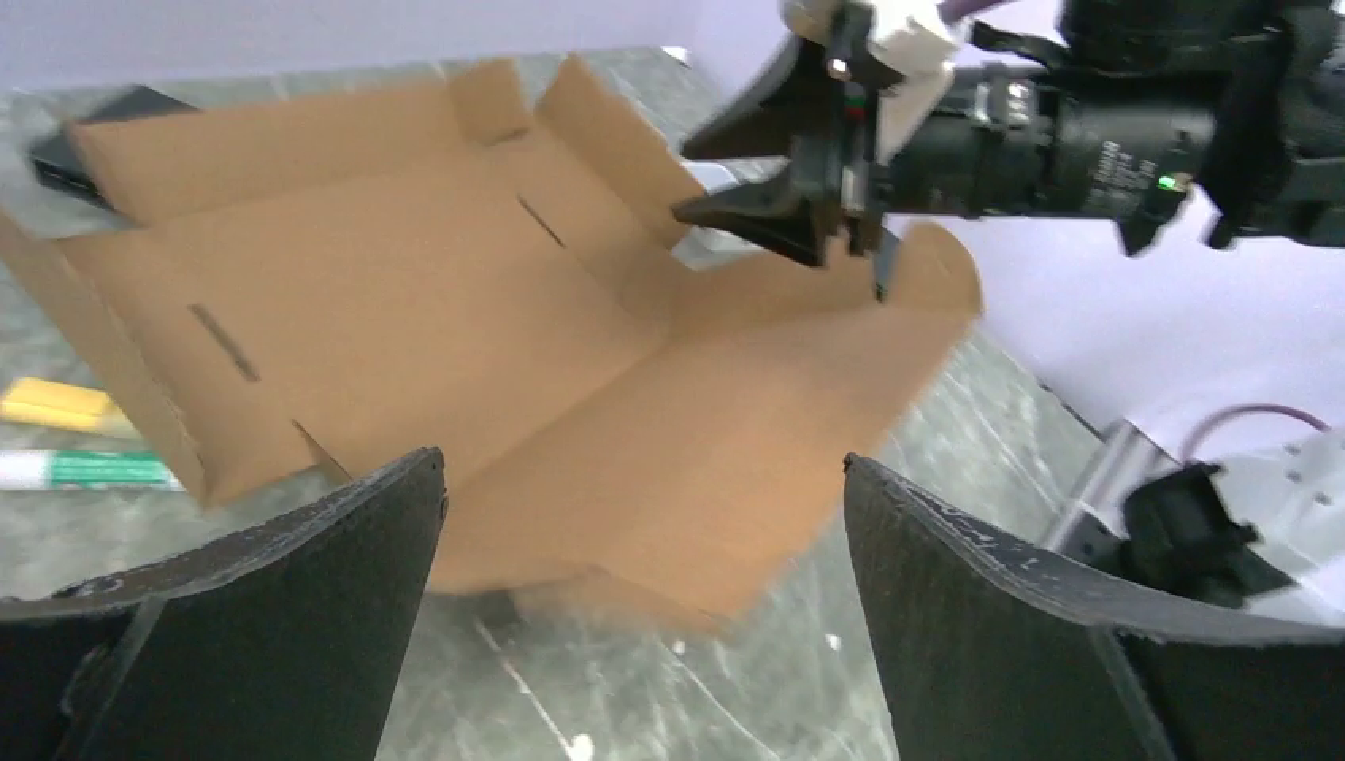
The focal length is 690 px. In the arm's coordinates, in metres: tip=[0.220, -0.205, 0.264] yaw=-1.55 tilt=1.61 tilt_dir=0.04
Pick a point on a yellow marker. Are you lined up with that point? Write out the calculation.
Yellow marker: pixel (40, 403)
Where the gripper would land if it went straight down: (468, 748)
Error right in the picture ≈ -0.239 m
Error up in the picture ≈ 0.127 m
Picture right, in the arm's axes = (cos(yaw), sin(yaw)) = (cos(-1.55), sin(-1.55)) = (0.021, -1.000)
Picture up, in the arm's axes = (-sin(yaw), cos(yaw)) = (1.000, 0.021)
Move = error right * picture right + error up * picture up = -0.239 * (0.021, -1.000) + 0.127 * (1.000, 0.021) = (0.122, 0.242) m
Target = tip + move = (0.220, -0.205) + (0.122, 0.242) = (0.342, 0.037) m
Distance to move = sqrt(0.122^2 + 0.242^2) = 0.271 m
Lined up (within 0.02 m)? 0.271 >= 0.02, so no
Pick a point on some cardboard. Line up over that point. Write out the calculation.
Cardboard: pixel (394, 284)
Where the gripper would land if it went straight down: (468, 748)
Error right in the picture ≈ -0.111 m
Error up in the picture ≈ 0.281 m
Picture right, in the arm's axes = (cos(yaw), sin(yaw)) = (cos(-1.55), sin(-1.55)) = (0.021, -1.000)
Picture up, in the arm's axes = (-sin(yaw), cos(yaw)) = (1.000, 0.021)
Move = error right * picture right + error up * picture up = -0.111 * (0.021, -1.000) + 0.281 * (1.000, 0.021) = (0.279, 0.117) m
Target = tip + move = (0.220, -0.205) + (0.279, 0.117) = (0.499, -0.088) m
Distance to move = sqrt(0.279^2 + 0.117^2) = 0.303 m
Lined up before moving (within 0.02 m)? 0.303 >= 0.02, so no
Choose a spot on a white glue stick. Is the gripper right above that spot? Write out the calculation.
White glue stick: pixel (35, 471)
Where the gripper would land if it went straight down: (468, 748)
Error right in the picture ≈ -0.223 m
Error up in the picture ≈ 0.092 m
Picture right, in the arm's axes = (cos(yaw), sin(yaw)) = (cos(-1.55), sin(-1.55)) = (0.021, -1.000)
Picture up, in the arm's axes = (-sin(yaw), cos(yaw)) = (1.000, 0.021)
Move = error right * picture right + error up * picture up = -0.223 * (0.021, -1.000) + 0.092 * (1.000, 0.021) = (0.087, 0.225) m
Target = tip + move = (0.220, -0.205) + (0.087, 0.225) = (0.307, 0.020) m
Distance to move = sqrt(0.087^2 + 0.225^2) = 0.241 m
Lined up (within 0.02 m)? 0.241 >= 0.02, so no
